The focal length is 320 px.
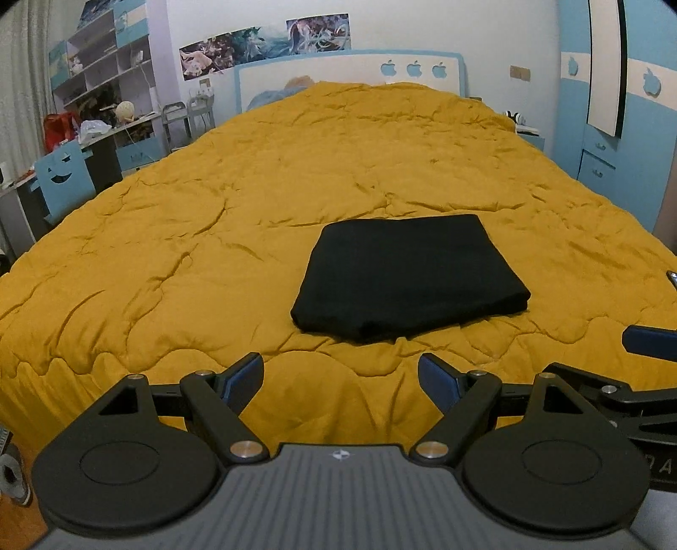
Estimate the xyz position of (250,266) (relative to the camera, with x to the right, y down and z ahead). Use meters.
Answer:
(-0.116, -0.021, 0.403)

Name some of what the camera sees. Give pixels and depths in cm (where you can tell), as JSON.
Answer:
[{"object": "black pants", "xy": [408, 275], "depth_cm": 33.4}, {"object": "blue chair", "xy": [64, 174]}]

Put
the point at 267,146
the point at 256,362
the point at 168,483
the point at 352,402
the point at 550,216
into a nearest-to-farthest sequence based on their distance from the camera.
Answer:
1. the point at 168,483
2. the point at 256,362
3. the point at 352,402
4. the point at 550,216
5. the point at 267,146

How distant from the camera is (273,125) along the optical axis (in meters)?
1.271

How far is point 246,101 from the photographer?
1858 mm

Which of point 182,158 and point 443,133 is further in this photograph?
point 443,133

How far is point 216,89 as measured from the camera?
1.839 metres

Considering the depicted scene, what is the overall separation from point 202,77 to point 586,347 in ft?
8.218

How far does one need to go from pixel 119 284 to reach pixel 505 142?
1.257 metres

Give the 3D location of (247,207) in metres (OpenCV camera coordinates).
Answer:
(-0.188, -0.155, 0.618)

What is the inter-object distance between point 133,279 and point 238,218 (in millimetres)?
267

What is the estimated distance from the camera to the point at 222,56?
1689mm

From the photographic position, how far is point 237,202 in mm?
652

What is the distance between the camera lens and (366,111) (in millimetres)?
1365

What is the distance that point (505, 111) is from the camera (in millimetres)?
1764

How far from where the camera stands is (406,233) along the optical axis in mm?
417

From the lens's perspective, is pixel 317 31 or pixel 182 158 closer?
pixel 182 158

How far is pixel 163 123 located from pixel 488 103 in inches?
85.82
